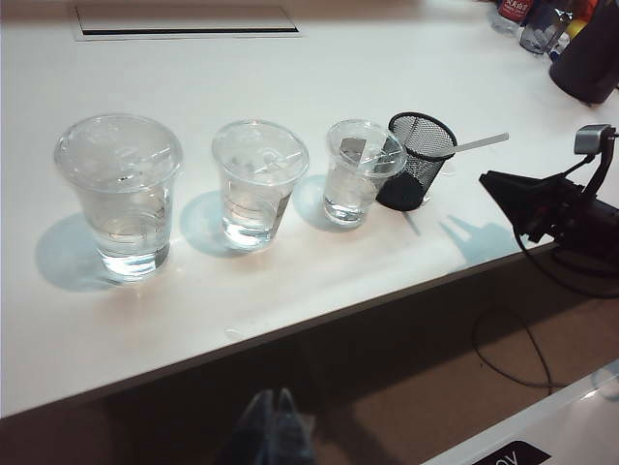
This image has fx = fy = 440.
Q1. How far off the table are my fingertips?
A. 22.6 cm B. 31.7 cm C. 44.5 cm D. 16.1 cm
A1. B. 31.7 cm

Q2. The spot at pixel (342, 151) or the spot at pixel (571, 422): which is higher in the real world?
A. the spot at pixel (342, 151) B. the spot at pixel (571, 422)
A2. A. the spot at pixel (342, 151)

